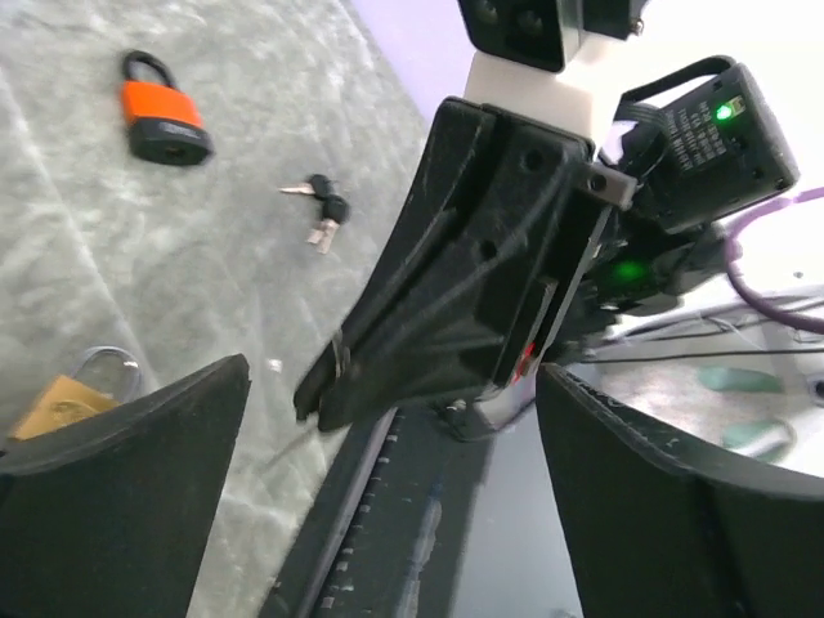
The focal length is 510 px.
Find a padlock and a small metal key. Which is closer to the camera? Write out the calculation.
Padlock: at (168, 134), depth ≈ 28.7 cm
Small metal key: at (336, 206), depth ≈ 41.2 cm
Depths: 28.7 < 41.2
Answer: padlock
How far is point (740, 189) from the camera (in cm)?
20.2
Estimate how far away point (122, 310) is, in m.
0.260
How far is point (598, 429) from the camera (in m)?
0.099
